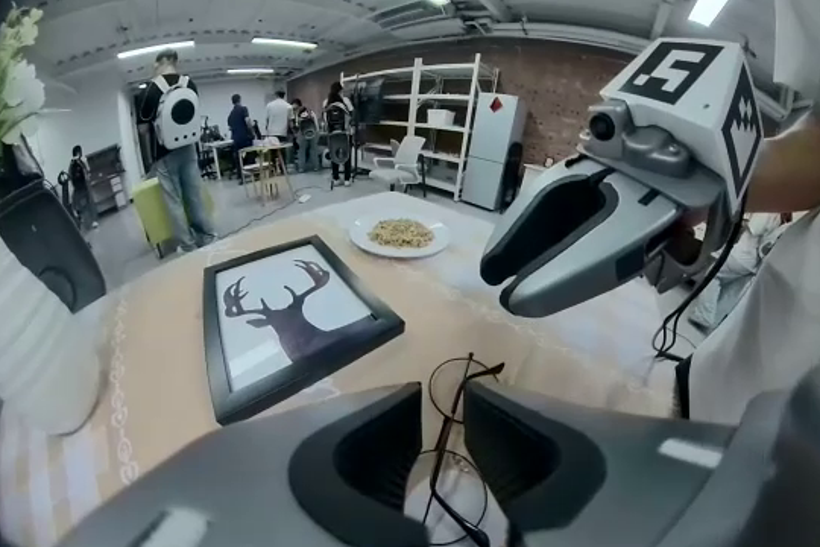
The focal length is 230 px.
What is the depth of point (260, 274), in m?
0.213
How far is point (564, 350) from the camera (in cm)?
19.3
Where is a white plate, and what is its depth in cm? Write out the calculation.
Position in the image: (362, 227)
Endpoints: (350, 233), (448, 233)
Apparent size = 448 - 350 = 98 px
True size: about 14.9 cm
Depth = focal length * true size / apparent size = 230 * 14.9 / 98 = 35.0 cm
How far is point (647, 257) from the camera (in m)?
0.085
